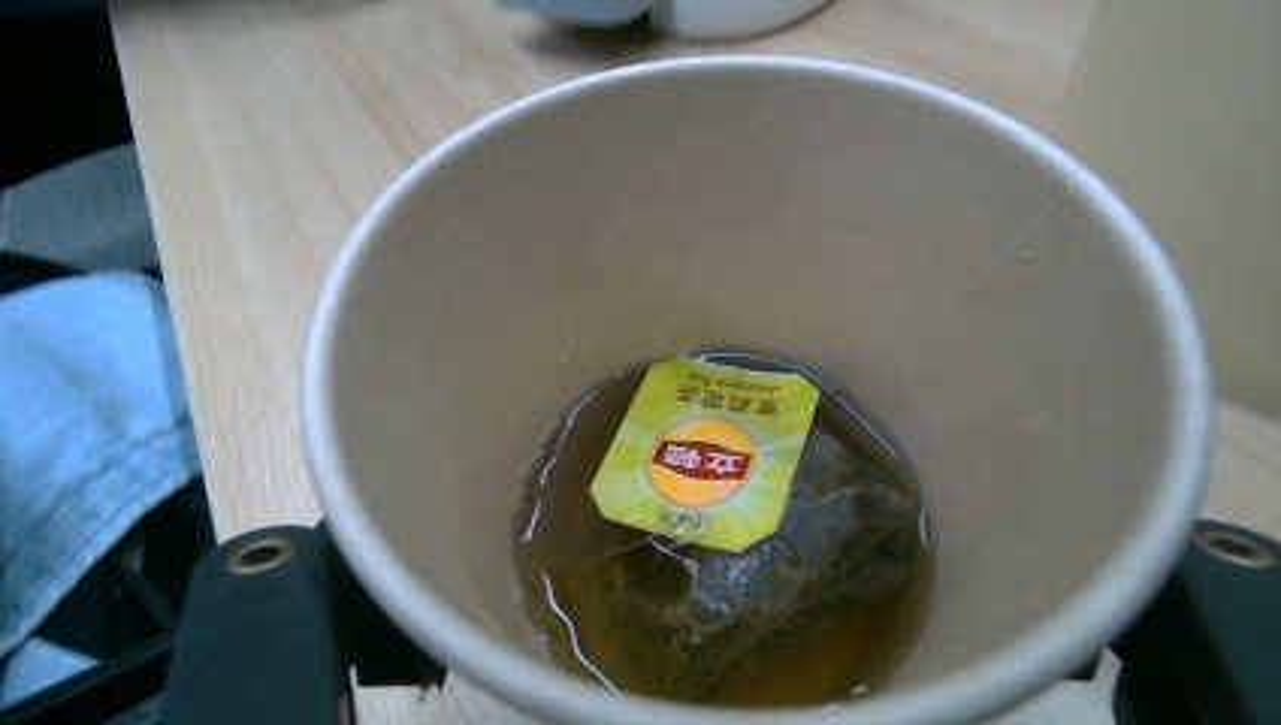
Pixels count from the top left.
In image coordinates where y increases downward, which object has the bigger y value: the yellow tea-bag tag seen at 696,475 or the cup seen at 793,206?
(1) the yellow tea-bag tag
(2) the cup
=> 1
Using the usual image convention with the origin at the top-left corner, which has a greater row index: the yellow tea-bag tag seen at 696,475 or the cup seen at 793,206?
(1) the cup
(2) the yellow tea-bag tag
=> 2
